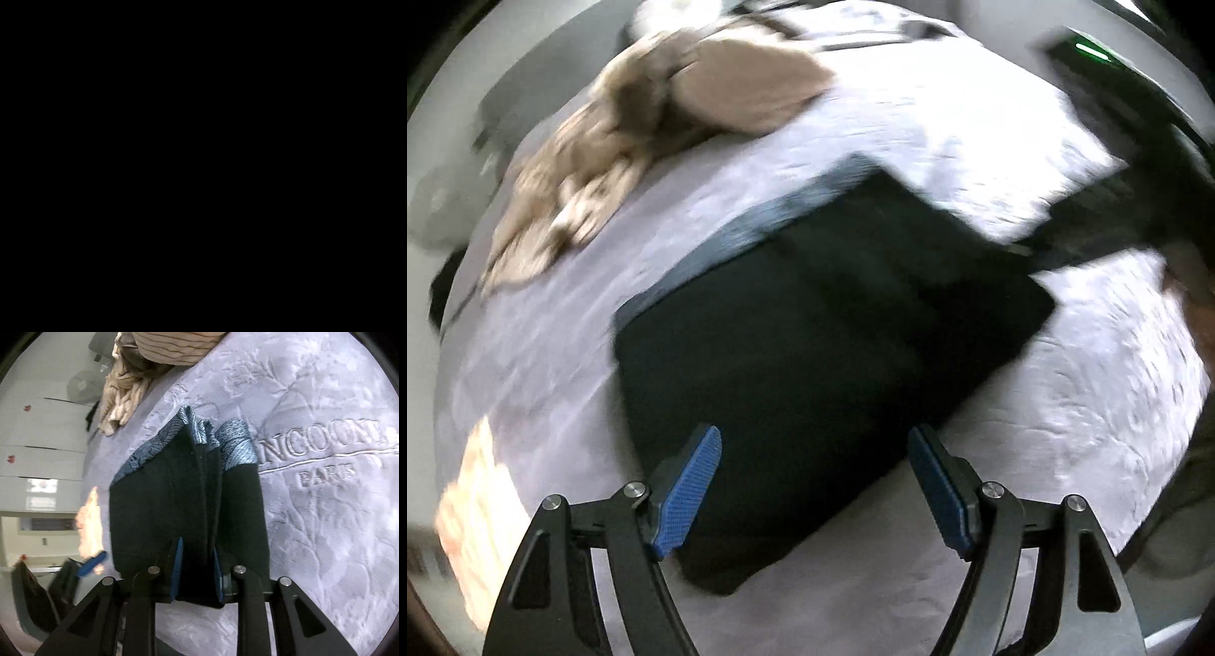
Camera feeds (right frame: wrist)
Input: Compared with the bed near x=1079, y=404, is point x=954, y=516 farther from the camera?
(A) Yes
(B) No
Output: B
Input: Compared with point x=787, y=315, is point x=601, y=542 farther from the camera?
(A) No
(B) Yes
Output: A
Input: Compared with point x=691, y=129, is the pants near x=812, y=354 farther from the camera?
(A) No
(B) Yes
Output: A
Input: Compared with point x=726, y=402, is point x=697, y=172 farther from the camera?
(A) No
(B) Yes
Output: B
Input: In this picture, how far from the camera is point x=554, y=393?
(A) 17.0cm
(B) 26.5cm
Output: B
